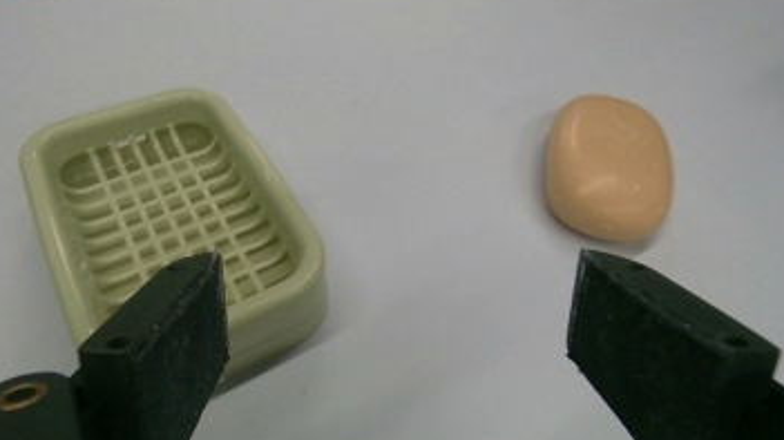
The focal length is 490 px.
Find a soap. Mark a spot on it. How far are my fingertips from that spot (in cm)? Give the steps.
Where the fingertips would meet: pixel (390, 284), depth ≈ 11.4 cm
Soap: pixel (610, 166), depth ≈ 21.8 cm
Forward = object depth - fingertip depth = 21.8 - 11.4 = 10.4 cm
Right of the fingertips ≈ 10.9 cm
Down from the fingertips ≈ -4.6 cm
Straight-line distance = √(forward² + right² + down²) = √(10.4² + 10.9² + (-4.6)²) = 15.8 cm
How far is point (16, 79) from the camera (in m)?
0.263
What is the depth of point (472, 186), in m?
0.236
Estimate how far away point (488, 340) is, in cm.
18.7
